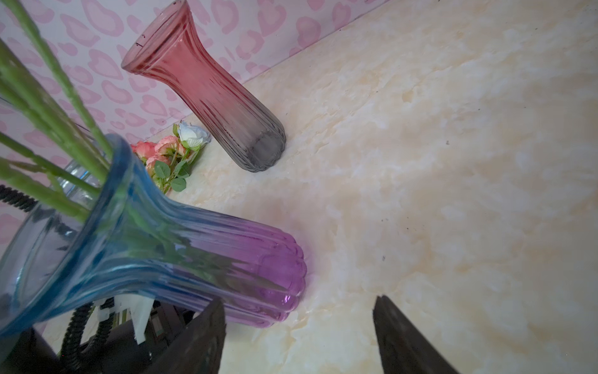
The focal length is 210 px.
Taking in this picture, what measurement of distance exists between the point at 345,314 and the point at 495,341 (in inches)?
4.84

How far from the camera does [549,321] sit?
0.162 m

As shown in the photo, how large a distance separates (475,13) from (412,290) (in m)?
0.376

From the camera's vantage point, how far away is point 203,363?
0.075 m

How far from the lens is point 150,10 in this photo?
45.3 cm

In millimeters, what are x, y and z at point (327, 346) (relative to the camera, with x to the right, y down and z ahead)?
(30, 156, 222)

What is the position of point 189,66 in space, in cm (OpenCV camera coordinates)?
(-12.3, -12.7, 24.0)

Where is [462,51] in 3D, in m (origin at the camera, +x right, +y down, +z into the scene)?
(0.225, -0.174, 0.294)

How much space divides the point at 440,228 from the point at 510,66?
0.209 meters

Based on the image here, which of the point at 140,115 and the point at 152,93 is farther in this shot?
the point at 140,115

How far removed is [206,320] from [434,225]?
0.748 ft

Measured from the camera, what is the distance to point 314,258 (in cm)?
26.7

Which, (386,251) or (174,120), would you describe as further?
(174,120)

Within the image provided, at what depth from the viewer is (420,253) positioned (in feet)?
0.716

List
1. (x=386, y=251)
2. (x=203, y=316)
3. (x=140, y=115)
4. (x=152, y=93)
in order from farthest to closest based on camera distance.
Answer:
(x=140, y=115), (x=152, y=93), (x=386, y=251), (x=203, y=316)

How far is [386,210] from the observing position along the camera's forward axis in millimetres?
252

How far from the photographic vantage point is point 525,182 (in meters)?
0.203

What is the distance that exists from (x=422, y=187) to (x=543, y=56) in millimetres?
195

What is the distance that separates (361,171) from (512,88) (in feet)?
0.610

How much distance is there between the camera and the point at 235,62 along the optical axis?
0.542 metres

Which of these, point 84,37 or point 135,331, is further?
point 84,37

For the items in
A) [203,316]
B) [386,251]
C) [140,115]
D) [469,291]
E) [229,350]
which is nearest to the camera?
[203,316]

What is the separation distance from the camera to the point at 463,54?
291 millimetres
